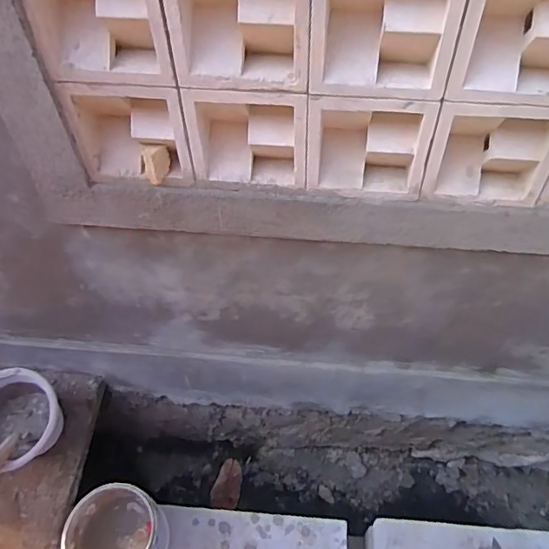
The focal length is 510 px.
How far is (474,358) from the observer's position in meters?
1.24

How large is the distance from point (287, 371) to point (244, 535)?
1.295 ft

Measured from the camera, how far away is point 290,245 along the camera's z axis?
3.290 ft

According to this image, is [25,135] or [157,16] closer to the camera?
[157,16]

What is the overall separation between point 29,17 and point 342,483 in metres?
1.52

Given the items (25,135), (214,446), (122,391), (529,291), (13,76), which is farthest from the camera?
(214,446)

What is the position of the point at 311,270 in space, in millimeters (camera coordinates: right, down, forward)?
(77, -8, 1056)

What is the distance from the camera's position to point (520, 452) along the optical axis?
1540 millimetres

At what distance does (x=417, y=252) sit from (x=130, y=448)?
46.37 inches

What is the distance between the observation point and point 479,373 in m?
1.28

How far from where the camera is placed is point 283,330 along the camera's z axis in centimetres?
121.3

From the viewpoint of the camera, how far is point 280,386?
1407 millimetres

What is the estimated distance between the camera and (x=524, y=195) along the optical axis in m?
0.85

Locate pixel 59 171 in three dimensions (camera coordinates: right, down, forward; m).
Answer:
(-0.375, -0.180, 0.899)

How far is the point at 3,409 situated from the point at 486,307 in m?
1.19

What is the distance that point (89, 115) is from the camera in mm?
851

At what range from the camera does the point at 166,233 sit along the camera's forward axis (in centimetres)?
101.9

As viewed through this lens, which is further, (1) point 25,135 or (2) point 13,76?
(1) point 25,135

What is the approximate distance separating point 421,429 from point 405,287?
2.107ft

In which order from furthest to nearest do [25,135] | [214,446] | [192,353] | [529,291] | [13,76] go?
[214,446], [192,353], [529,291], [25,135], [13,76]

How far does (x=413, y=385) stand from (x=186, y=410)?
26.05 inches

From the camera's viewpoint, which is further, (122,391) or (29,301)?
(122,391)

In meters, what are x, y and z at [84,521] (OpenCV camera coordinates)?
(-0.396, 0.517, 1.091)
